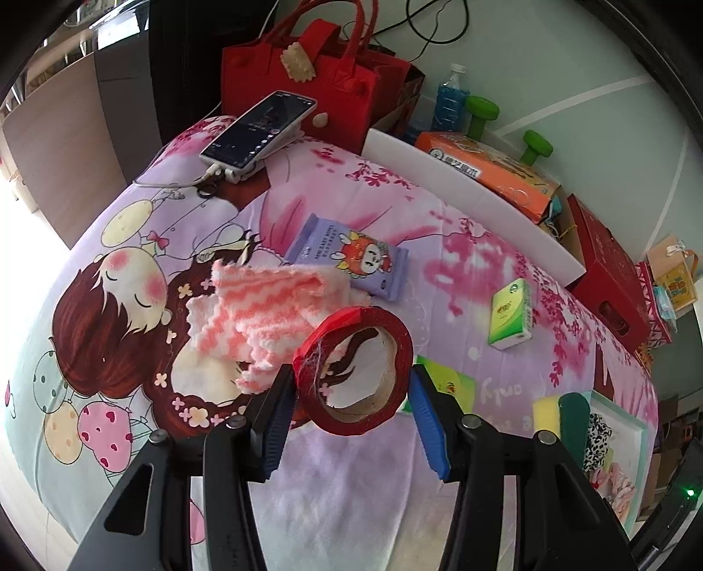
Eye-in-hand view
Estimate the camera's range to the point at (404, 302).
9.6 inches
Estimate the camera's range to the point at (279, 81).
12.0 inches
Estimate the camera's range to the point at (210, 178).
9.8 inches
Estimate the camera's range to the point at (404, 500).
6.5 inches
Estimate the camera's range to the point at (162, 195).
8.5 inches
Estimate the camera's range to the point at (555, 157).
16.6 inches
If I drew a straight line from the point at (404, 302) to the point at (162, 195), how long would it be?
10.7 inches
Estimate the camera's range to the point at (226, 352).
6.8 inches
